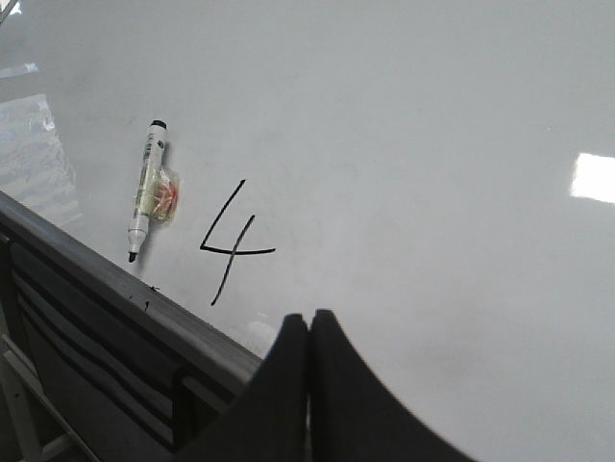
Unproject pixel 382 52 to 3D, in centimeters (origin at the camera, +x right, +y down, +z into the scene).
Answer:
(5.5, -13.0, 36.5)

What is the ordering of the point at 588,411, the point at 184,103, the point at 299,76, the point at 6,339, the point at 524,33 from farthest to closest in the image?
the point at 6,339 > the point at 184,103 > the point at 299,76 > the point at 524,33 > the point at 588,411

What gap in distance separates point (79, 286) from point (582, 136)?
0.439 meters

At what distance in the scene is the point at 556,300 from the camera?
0.819 feet

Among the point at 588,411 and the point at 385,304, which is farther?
the point at 385,304

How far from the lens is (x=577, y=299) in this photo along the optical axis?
0.806 ft

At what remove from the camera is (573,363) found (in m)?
0.237

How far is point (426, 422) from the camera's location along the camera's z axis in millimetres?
260

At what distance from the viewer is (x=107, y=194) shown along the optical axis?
459 mm

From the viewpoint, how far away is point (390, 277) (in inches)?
11.74

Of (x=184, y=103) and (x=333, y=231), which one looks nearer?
(x=333, y=231)

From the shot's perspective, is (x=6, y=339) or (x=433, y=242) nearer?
(x=433, y=242)

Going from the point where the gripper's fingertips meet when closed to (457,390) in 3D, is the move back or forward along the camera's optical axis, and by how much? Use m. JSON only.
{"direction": "forward", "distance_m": 0.140}

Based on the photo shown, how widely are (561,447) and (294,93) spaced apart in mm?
303

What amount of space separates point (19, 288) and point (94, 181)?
315mm

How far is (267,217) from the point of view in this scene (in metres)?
0.360

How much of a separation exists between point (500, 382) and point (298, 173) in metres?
0.198

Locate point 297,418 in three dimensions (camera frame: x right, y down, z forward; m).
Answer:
(-0.002, 0.029, 0.071)

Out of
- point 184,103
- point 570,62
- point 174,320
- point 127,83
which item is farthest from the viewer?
point 127,83

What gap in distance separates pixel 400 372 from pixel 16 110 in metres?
0.591

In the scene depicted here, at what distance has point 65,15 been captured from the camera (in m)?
0.636

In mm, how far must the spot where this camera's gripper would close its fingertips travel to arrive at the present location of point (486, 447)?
175

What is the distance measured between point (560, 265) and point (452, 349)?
7.4 cm

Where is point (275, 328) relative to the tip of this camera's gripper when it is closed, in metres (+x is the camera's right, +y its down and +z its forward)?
(-0.025, 0.042, 0.205)

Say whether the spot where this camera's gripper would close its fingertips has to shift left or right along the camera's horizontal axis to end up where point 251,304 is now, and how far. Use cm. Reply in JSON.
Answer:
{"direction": "left", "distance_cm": 4.4}

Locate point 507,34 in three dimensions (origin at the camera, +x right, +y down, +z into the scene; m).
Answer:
(0.132, -0.125, 0.319)

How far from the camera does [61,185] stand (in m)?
0.501
